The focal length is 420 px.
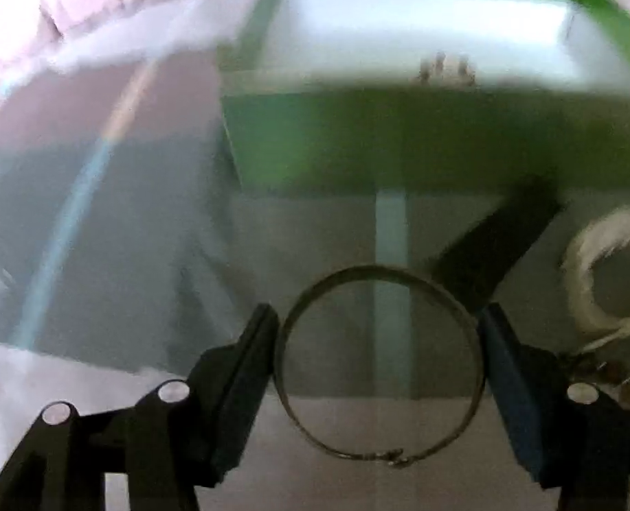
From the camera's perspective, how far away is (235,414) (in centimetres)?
8.3

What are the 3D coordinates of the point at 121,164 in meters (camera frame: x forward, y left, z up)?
(0.250, 0.127, 0.055)

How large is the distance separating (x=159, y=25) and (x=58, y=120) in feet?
0.510

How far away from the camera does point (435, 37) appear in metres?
0.301

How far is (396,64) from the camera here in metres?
0.286

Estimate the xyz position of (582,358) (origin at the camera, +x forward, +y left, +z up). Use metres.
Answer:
(0.155, -0.115, -0.050)

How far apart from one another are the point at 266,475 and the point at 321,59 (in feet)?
0.906

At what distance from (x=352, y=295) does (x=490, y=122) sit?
10.1 centimetres

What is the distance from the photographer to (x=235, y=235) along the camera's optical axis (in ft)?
0.690

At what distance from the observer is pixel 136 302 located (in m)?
0.193

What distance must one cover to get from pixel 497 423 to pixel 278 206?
0.149 m

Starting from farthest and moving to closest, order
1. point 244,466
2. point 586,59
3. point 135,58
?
point 135,58
point 586,59
point 244,466

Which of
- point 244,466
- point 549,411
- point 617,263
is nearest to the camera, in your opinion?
point 549,411

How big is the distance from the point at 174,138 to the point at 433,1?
23.8 cm

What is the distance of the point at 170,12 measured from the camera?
381 millimetres

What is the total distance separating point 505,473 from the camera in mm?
137

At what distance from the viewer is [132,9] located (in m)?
0.393

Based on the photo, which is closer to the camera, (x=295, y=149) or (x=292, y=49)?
(x=295, y=149)

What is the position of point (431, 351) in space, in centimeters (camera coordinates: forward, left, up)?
(17.0, -4.8, -4.1)

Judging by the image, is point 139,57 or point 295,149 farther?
point 139,57

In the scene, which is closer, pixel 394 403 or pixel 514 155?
pixel 394 403

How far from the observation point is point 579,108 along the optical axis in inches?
6.27
